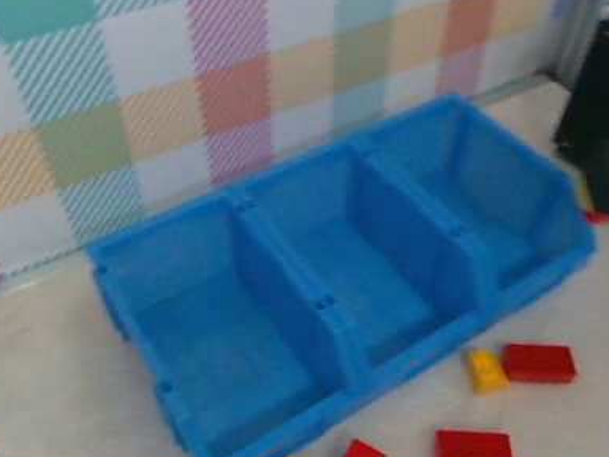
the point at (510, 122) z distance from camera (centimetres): 89.7
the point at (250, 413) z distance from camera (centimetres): 57.8
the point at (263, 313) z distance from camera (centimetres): 65.3
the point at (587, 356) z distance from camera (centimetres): 62.8
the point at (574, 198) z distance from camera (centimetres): 63.6
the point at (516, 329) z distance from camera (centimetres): 64.7
